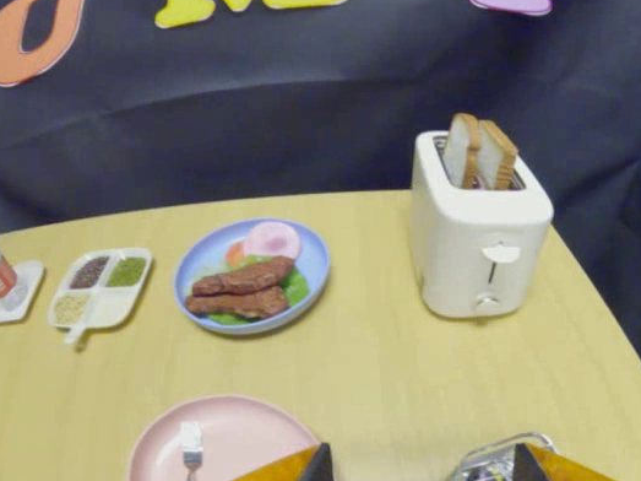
What is the distance between the camera and the spot at pixel (550,271)?
A. 104.8 cm
B. 48.3 cm
C. 494.6 cm
D. 227.7 cm

B.

Seen from the camera, which is farther off, the spot at pixel (521,410) or the spot at pixel (463,16)?
A. the spot at pixel (521,410)
B. the spot at pixel (463,16)

B.

For this image, determine the depth of the spot at pixel (407,322).
A. 76.6 cm
B. 43.9 cm

B.

Pick the farther one: the spot at pixel (269,38) or the spot at pixel (218,146).
A. the spot at pixel (269,38)
B. the spot at pixel (218,146)

B.

please estimate depth for the spot at pixel (606,92)
A. 59.5 cm
B. 36.7 cm

A.

How far apart are the spot at pixel (606,92) and the spot at pixel (407,322) in real space, point to point?
A. 95.7 cm
B. 67.3 cm
C. 47.3 cm
D. 33.2 cm

B.

